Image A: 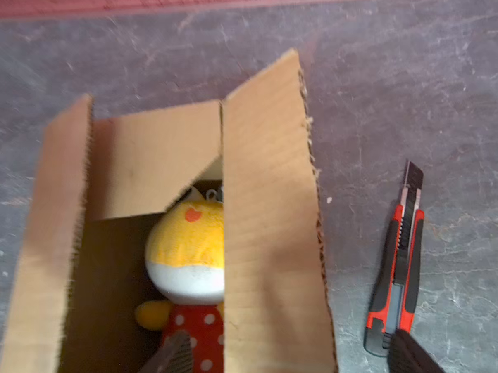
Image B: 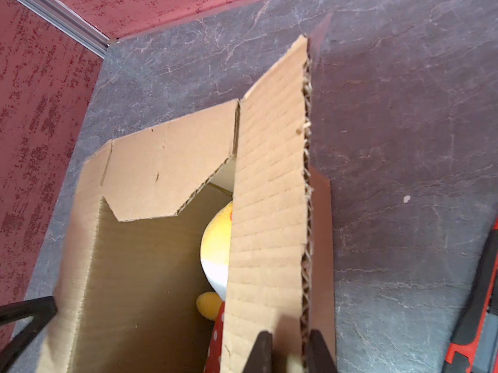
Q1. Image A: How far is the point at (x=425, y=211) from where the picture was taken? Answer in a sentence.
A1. The distance between the lens and the point at (x=425, y=211) is 27.8 cm.

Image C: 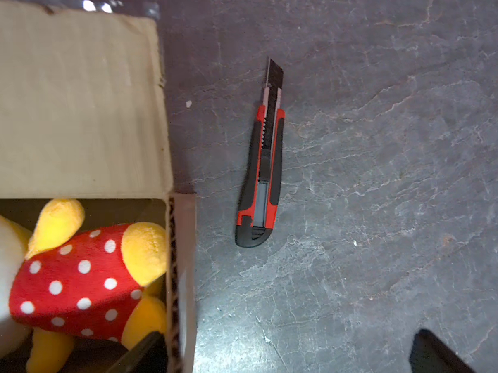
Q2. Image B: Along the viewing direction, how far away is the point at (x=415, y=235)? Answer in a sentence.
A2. Looking through the camera, the point at (x=415, y=235) is about 23.8 cm away.

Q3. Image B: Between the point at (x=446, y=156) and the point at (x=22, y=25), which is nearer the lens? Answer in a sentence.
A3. From the camera's viewpoint, the closer of the point at (x=22, y=25) and the point at (x=446, y=156) is the point at (x=446, y=156).

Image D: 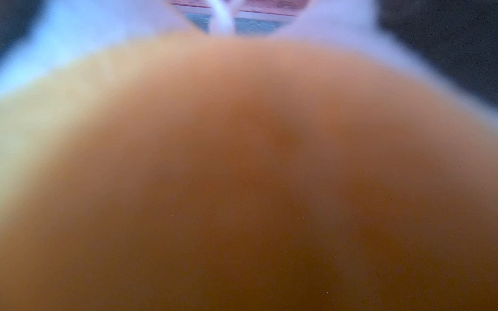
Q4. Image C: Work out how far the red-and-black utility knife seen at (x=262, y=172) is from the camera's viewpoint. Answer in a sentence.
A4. Relative to the camera, the red-and-black utility knife seen at (x=262, y=172) sits at a depth of 28.8 cm.

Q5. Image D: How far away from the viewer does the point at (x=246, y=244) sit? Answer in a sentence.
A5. The camera sees the point at (x=246, y=244) at a depth of 7.9 cm.

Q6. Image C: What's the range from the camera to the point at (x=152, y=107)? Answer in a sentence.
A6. Seen from the camera, the point at (x=152, y=107) lies at a depth of 11.4 cm.

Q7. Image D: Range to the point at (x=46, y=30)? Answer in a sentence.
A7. From where the picture was taken, the point at (x=46, y=30) is about 5.0 cm away.

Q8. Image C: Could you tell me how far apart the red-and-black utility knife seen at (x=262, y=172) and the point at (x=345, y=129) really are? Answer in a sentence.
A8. The 3D distance between the red-and-black utility knife seen at (x=262, y=172) and the point at (x=345, y=129) comes to 11.5 cm.

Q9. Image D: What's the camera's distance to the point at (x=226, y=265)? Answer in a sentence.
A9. The point at (x=226, y=265) sits 7.5 cm from the camera.

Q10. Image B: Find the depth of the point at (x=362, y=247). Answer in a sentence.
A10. The scene depth at the point at (x=362, y=247) is 26.2 cm.

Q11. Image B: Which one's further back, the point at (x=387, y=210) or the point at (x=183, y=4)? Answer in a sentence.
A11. Ranking the point at (x=387, y=210) and the point at (x=183, y=4) by depth, the farther comes out as the point at (x=183, y=4).

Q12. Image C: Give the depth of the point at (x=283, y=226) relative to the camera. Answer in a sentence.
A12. The point at (x=283, y=226) sits 30.4 cm from the camera.

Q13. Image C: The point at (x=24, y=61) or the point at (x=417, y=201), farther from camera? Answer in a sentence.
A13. Between the point at (x=24, y=61) and the point at (x=417, y=201), the more distant from the lens is the point at (x=417, y=201).

